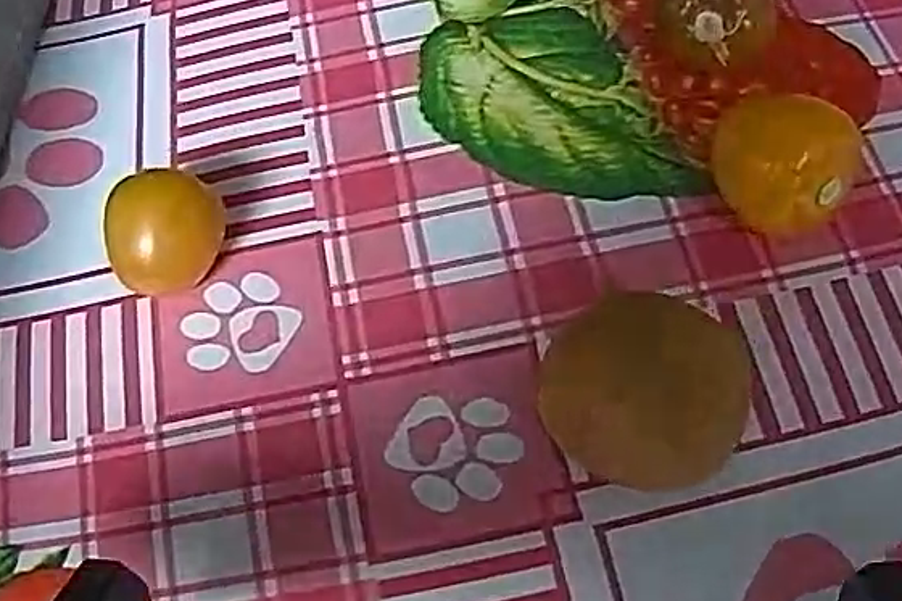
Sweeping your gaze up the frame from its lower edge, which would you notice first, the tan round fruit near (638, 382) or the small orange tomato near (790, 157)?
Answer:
the tan round fruit
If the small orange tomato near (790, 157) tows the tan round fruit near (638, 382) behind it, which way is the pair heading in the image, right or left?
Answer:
right
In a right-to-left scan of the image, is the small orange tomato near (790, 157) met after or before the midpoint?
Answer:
before
